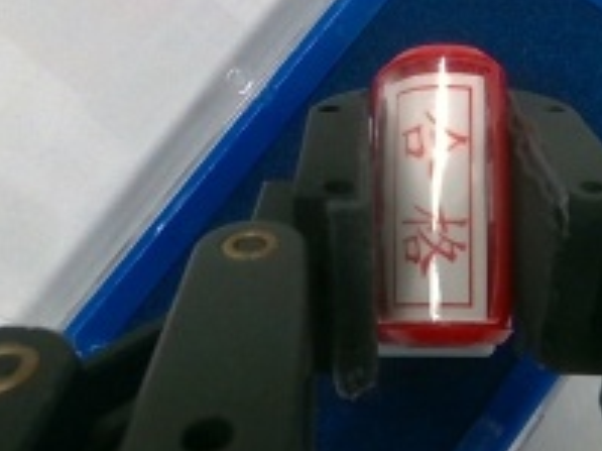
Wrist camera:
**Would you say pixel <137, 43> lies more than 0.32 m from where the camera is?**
No

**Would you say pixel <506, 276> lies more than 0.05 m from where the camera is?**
Yes

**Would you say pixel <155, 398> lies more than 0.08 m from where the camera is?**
No

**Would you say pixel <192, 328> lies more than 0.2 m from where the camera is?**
No

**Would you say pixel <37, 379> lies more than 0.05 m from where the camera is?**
Yes

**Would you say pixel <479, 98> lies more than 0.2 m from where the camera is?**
No

